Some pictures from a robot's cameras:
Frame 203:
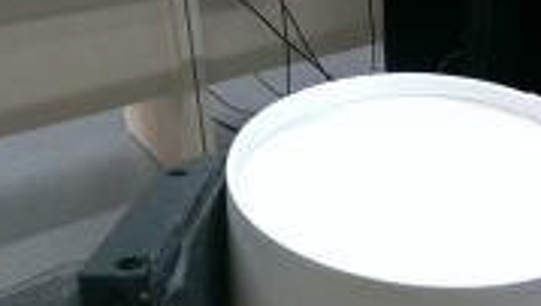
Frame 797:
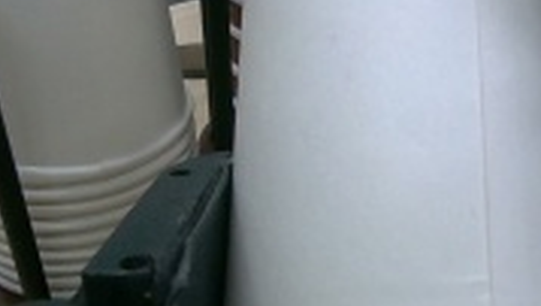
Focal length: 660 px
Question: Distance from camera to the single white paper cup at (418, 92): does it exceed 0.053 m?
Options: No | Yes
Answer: Yes

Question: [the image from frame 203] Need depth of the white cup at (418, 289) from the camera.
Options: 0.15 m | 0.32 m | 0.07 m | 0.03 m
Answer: 0.07 m

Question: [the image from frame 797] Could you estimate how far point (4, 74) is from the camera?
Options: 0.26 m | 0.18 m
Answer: 0.18 m

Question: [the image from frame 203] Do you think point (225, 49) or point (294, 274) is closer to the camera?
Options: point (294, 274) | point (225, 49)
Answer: point (294, 274)

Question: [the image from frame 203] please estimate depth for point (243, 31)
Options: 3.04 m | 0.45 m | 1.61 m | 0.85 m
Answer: 1.61 m

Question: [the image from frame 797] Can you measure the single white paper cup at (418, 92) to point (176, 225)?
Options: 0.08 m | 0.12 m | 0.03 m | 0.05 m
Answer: 0.03 m

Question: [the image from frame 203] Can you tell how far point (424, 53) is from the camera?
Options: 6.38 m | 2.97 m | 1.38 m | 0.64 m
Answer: 1.38 m

